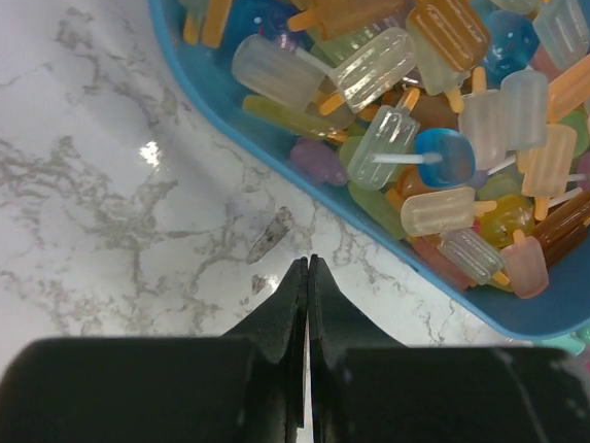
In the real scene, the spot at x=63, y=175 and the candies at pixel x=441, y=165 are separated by 12.4 cm, point to point.
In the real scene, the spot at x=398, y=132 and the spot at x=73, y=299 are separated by 13.0 cm, point to point.
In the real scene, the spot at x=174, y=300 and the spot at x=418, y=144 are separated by 10.8 cm, point to point.
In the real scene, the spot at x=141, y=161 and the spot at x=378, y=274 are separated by 10.4 cm, point to point.
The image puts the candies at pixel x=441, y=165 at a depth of 13.0 cm.
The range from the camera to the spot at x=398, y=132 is 12.9 cm.
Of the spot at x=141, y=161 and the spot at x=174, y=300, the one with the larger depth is the spot at x=174, y=300.
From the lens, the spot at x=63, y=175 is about 13.4 cm away.
